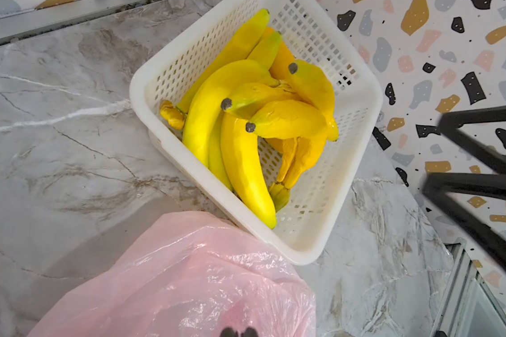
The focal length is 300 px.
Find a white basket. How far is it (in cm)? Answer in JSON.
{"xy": [319, 44], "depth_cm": 48.4}
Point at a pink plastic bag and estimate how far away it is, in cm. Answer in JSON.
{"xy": [197, 279], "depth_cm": 35.2}
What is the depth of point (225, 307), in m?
0.36
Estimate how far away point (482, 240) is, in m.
0.17
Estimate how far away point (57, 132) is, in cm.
33.4
